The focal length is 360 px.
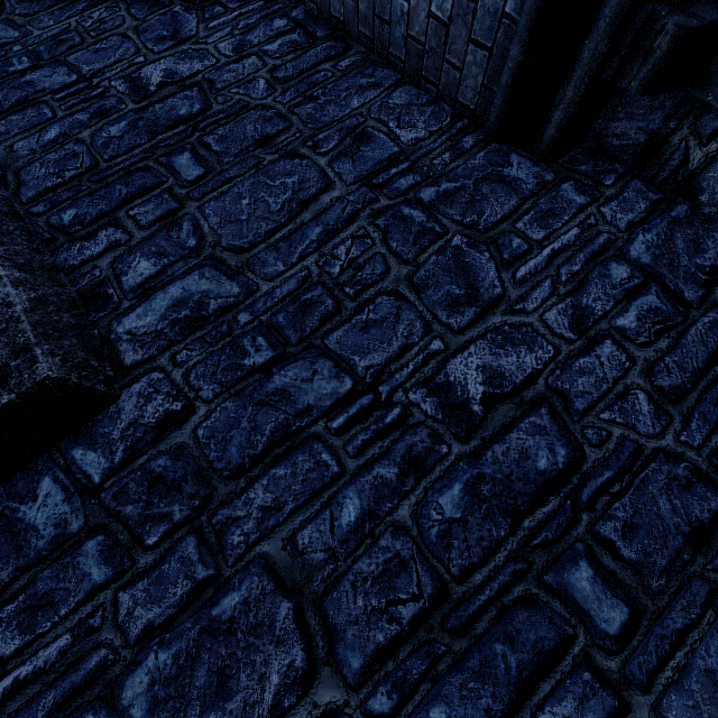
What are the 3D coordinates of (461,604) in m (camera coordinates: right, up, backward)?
(0.47, -1.11, -1.63)

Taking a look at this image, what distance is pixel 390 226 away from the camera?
239 cm

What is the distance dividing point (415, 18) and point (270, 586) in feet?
12.0

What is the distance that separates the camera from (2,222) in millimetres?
2324

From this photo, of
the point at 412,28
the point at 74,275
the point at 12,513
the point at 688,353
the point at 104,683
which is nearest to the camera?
the point at 104,683

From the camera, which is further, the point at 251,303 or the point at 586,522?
the point at 251,303

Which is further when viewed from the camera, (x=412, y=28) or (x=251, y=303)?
(x=412, y=28)

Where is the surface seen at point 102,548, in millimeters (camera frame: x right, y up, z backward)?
(-1245, -918, -1744)

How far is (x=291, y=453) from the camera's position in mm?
1882

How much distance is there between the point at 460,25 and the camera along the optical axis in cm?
233

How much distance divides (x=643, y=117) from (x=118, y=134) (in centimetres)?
371

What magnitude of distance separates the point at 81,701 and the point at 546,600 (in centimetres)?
207

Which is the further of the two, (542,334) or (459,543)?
(542,334)

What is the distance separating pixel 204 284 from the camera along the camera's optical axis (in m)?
2.27

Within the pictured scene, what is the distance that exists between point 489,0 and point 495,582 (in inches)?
125

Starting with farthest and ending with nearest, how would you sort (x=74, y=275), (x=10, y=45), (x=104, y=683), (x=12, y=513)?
(x=10, y=45), (x=74, y=275), (x=12, y=513), (x=104, y=683)

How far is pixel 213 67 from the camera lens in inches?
119

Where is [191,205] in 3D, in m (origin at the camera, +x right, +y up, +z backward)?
(-1.17, 1.06, -2.50)

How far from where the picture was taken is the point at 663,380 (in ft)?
6.48

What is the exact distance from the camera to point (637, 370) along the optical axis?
6.56 feet

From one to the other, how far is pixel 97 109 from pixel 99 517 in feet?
10.2

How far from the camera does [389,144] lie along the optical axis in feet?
8.73

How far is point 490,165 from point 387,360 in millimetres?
1674
